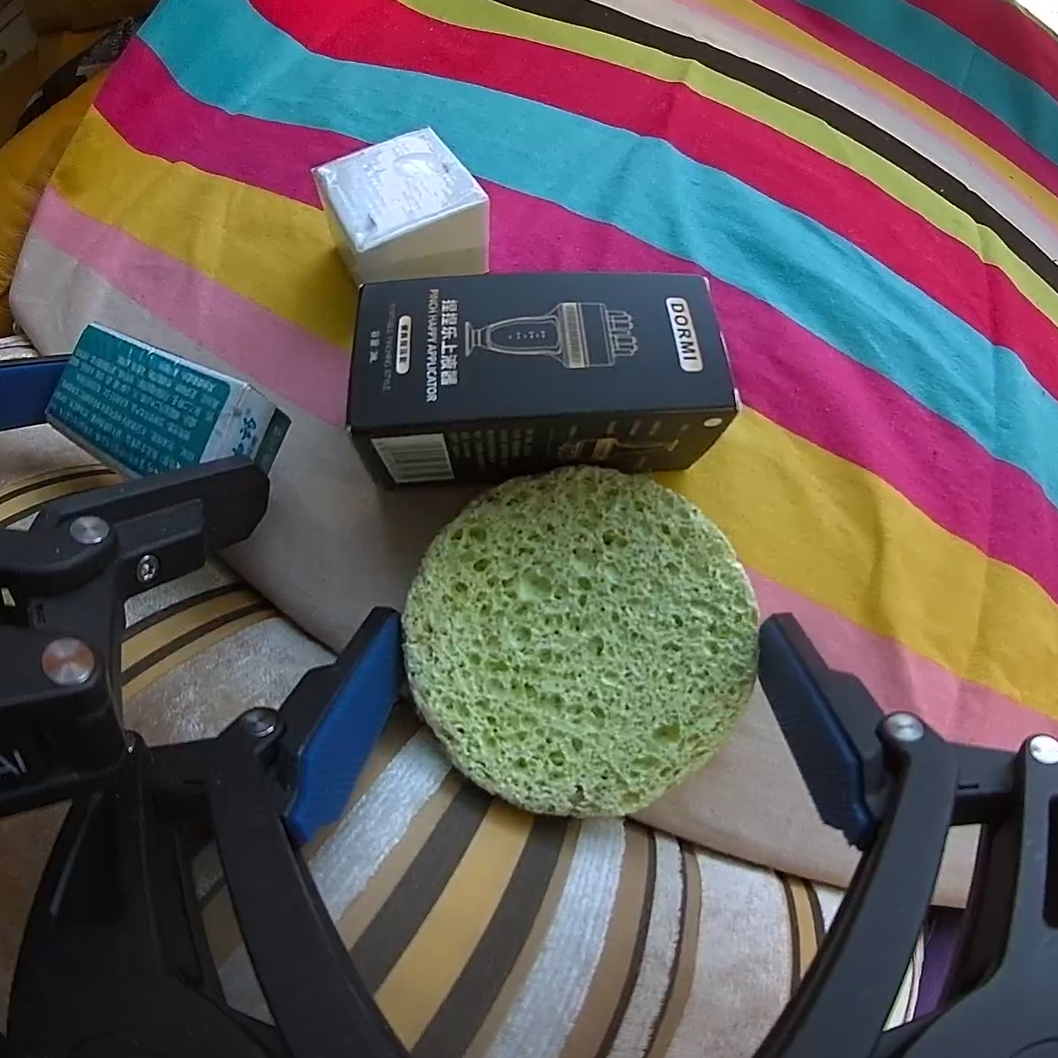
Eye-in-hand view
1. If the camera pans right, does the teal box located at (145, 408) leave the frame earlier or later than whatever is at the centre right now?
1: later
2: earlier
2
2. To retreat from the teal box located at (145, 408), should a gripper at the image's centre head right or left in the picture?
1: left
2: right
2
